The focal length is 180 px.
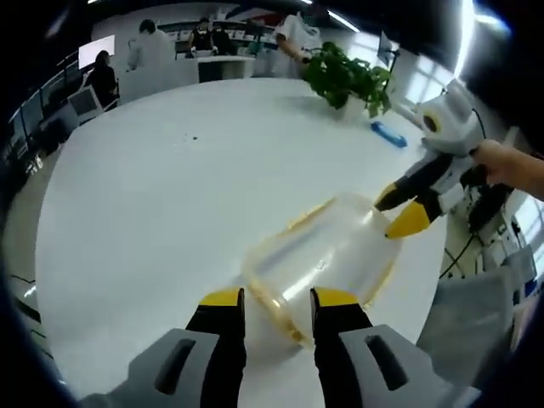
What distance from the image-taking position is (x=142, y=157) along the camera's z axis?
29.7 cm

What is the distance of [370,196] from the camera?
1.121 feet

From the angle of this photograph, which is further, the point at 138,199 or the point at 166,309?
the point at 138,199

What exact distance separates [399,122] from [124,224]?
1.531 meters

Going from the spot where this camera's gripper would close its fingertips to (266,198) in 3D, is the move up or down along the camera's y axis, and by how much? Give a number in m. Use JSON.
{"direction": "up", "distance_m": 0.060}

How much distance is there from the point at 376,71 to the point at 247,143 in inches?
24.04

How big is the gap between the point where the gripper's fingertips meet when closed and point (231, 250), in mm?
110

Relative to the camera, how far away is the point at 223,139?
37.6 centimetres

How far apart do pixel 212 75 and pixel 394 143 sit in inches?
126.81

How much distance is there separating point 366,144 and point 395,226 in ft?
1.521

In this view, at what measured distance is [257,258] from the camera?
0.689ft

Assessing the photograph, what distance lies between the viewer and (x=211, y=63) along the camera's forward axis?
7.408ft

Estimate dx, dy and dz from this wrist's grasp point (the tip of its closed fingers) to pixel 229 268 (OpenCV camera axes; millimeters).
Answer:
(-55, 27, 79)

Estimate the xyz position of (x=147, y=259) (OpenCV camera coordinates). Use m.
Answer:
(-0.168, 0.072, 0.181)

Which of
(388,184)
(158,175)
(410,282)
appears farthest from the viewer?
(388,184)

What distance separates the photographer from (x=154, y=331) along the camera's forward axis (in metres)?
0.127

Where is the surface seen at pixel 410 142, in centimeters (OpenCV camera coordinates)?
(72.8, -33.7, 74.4)

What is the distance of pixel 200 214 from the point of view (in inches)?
9.55

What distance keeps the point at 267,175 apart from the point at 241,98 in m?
0.458

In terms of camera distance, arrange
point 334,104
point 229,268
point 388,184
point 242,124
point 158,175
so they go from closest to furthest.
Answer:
1. point 229,268
2. point 158,175
3. point 388,184
4. point 242,124
5. point 334,104

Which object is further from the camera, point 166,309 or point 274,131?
point 274,131

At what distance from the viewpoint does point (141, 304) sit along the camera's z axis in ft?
0.467

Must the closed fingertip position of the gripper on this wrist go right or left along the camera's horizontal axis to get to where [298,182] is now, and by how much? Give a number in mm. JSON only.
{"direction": "right", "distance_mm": 41}

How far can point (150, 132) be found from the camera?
363 mm

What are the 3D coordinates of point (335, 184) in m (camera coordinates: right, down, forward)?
(0.114, -0.038, 0.342)

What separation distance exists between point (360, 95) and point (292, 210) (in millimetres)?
569
